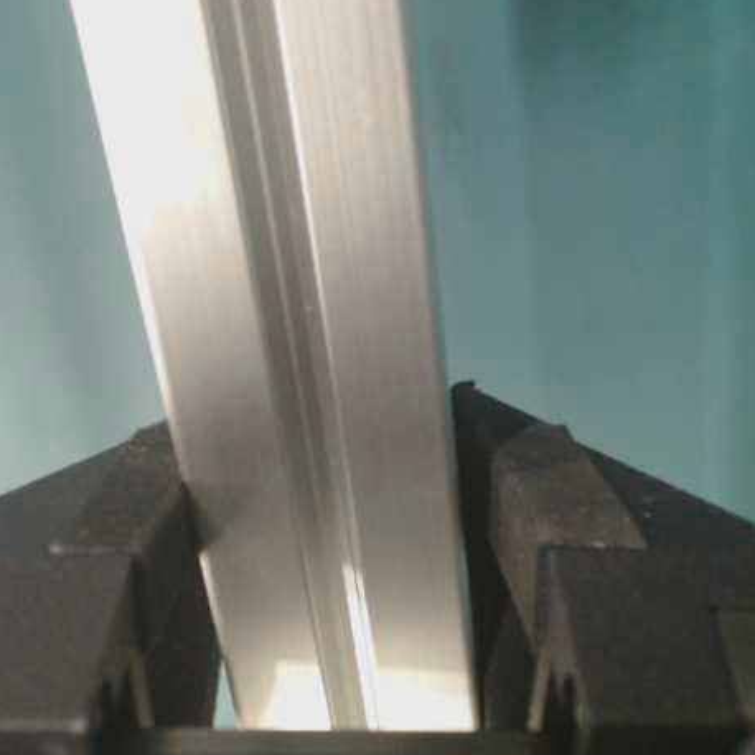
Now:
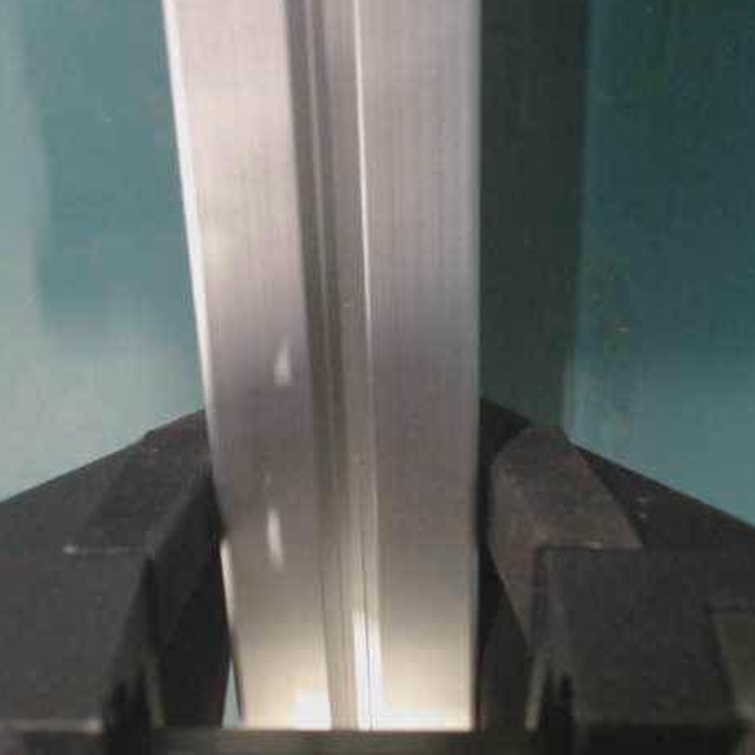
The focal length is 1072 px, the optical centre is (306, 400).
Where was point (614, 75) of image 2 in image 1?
out of view
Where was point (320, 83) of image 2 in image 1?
out of view
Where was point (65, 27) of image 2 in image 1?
out of view
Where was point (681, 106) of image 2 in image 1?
out of view
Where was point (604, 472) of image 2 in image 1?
on the gripper
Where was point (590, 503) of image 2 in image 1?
on the gripper
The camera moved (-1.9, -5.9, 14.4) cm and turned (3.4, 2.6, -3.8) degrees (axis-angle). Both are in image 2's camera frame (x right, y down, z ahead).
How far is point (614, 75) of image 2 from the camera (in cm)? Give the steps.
In image 1: out of view, so can't triangulate
Depth by eye ≈ 15.2 cm
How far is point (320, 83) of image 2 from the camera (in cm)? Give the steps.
In image 1: out of view, so can't triangulate
Depth by eye ≈ 10.9 cm
